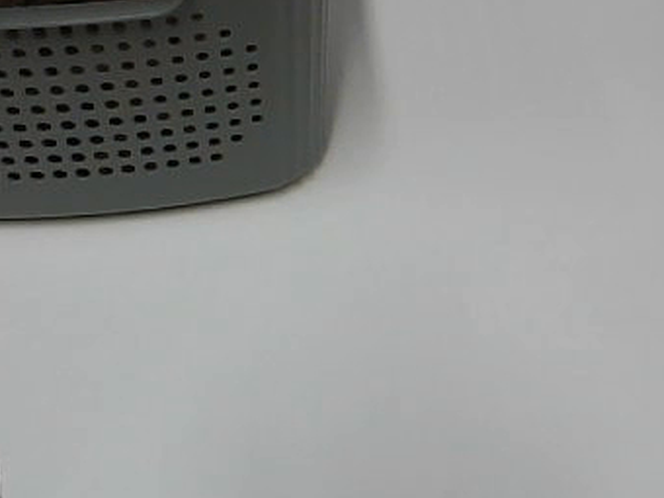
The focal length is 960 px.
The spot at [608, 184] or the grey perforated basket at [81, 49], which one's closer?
the grey perforated basket at [81, 49]
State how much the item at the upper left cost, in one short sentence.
I can't tell its price from the photo.
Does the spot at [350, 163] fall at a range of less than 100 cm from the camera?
yes
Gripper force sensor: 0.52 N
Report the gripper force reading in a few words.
0.52 N
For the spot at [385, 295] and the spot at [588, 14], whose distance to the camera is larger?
the spot at [588, 14]
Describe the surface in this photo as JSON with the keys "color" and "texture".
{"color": "white", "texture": "smooth"}
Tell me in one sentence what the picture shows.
Part of a grey plastic container with rows of small holes sits at the upper left of a plain, mostly empty white surface.
